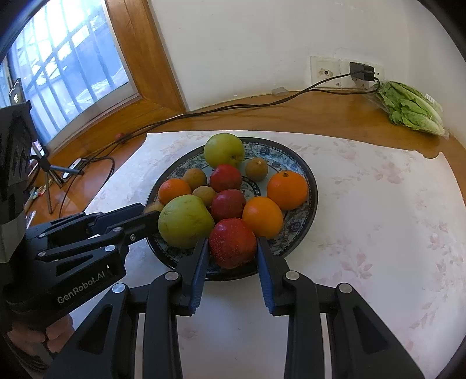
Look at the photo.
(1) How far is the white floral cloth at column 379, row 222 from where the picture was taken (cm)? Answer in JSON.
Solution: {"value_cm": 13.1}
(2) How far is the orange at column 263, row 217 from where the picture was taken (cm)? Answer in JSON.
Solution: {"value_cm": 13.0}
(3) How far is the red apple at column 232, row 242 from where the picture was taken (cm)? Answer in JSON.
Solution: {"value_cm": 10.7}
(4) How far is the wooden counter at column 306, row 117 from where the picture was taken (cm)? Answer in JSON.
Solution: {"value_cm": 28.9}
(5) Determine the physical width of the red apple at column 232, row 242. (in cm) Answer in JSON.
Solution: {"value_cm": 3.0}
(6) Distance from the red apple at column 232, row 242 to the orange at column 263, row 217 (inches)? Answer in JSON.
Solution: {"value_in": 1.3}
